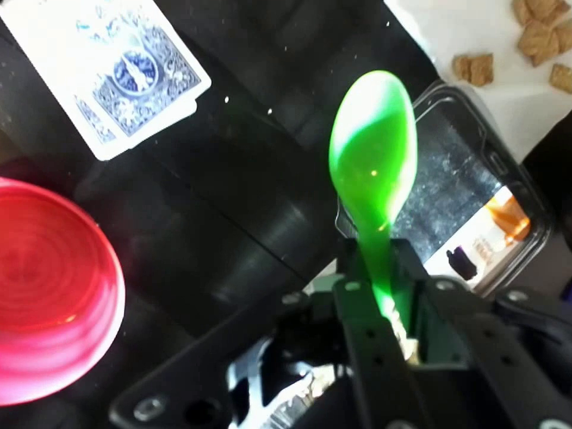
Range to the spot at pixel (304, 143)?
About 11.4 inches.
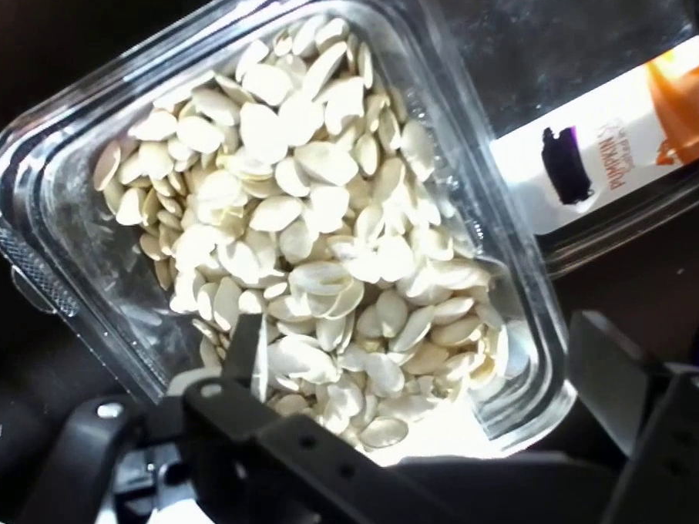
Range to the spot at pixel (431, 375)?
About 8.7 inches.
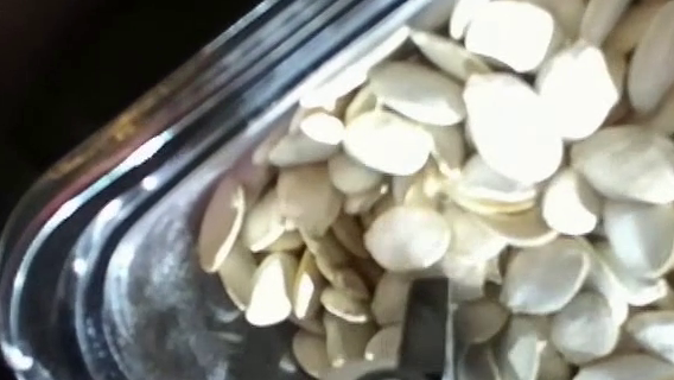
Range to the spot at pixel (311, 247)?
About 6.3 inches.
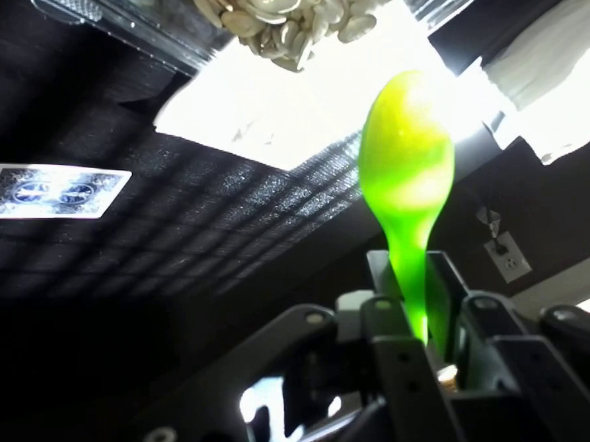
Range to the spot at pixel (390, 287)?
About 5.4 inches.
